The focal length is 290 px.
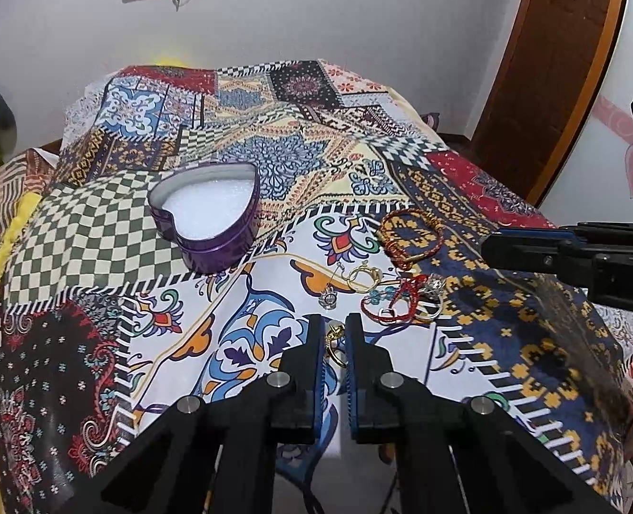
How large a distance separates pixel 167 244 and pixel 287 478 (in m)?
0.204

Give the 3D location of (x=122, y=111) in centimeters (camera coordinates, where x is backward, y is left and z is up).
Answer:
(-38.3, 34.6, 24.9)

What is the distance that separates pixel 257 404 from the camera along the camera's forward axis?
71 millimetres

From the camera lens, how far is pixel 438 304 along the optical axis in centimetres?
16.4

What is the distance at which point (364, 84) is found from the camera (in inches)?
25.05

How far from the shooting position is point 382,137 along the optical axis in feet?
1.238

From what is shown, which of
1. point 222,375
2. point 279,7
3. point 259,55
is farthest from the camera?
point 259,55

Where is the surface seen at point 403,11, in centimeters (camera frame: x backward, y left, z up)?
(-111.4, -44.0, 133.0)

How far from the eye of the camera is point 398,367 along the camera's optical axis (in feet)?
0.429

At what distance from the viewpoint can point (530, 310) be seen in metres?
0.141

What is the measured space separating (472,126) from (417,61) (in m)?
0.791

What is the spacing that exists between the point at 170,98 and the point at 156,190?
369 millimetres

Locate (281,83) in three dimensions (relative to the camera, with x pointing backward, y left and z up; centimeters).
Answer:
(-64.7, 9.5, 43.8)

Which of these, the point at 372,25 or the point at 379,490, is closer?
the point at 379,490

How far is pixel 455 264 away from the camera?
0.619 feet

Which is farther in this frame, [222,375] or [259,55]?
[259,55]

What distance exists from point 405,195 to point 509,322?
161 mm

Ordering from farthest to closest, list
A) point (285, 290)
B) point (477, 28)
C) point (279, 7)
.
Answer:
1. point (477, 28)
2. point (279, 7)
3. point (285, 290)

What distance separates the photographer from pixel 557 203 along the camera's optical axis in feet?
2.968

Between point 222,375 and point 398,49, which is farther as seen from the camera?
point 398,49

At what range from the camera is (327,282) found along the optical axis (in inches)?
6.89

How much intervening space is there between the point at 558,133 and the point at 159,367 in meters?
2.023
